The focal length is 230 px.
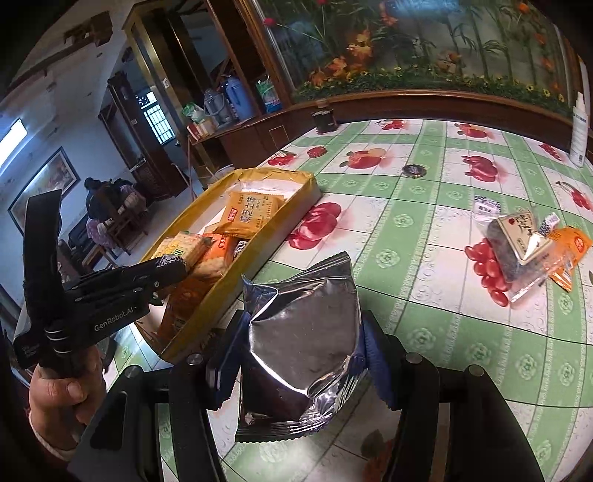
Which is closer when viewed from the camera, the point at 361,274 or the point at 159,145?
the point at 361,274

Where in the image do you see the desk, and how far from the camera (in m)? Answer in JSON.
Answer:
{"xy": [426, 304], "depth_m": 0.163}

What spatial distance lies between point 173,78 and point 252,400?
7.667 feet

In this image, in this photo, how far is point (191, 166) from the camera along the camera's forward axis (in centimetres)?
205.5

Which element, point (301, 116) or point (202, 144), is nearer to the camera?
point (301, 116)

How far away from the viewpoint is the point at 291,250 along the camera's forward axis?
0.859 feet

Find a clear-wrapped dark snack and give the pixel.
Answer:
[519,248]

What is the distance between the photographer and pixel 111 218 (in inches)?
85.95

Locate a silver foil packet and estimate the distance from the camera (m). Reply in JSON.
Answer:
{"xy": [304, 334], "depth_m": 0.100}

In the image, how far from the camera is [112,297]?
110 mm

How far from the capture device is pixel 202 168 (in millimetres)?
2057

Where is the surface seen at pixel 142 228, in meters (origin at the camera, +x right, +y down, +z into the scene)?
(-2.282, -0.390, 2.669)

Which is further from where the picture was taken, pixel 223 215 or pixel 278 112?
pixel 278 112

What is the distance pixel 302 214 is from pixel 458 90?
3.714ft

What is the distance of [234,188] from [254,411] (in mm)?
385

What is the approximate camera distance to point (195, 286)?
0.746ft

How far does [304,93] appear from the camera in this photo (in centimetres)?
115.6

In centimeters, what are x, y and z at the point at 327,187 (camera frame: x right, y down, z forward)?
(3.7, -10.3, 33.4)

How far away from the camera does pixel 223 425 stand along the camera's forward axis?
5.55 inches

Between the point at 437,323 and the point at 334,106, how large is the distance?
1298mm
